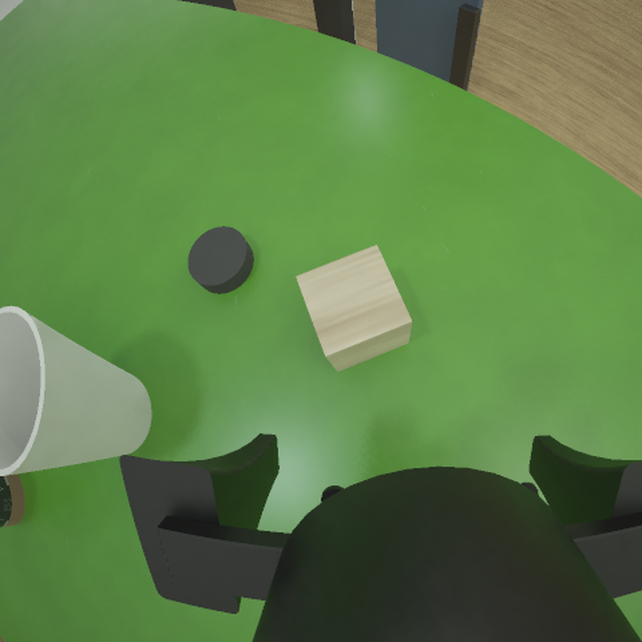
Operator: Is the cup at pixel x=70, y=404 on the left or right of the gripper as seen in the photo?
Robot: left
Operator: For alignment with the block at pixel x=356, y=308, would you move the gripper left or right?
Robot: left
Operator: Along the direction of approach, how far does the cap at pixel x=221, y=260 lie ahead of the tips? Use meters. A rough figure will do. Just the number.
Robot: 0.12
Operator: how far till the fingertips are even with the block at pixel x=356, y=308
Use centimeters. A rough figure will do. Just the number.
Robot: 8
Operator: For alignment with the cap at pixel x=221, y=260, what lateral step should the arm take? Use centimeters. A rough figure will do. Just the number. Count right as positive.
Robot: -11
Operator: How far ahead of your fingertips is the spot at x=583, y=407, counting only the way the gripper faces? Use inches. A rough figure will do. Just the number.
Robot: 4
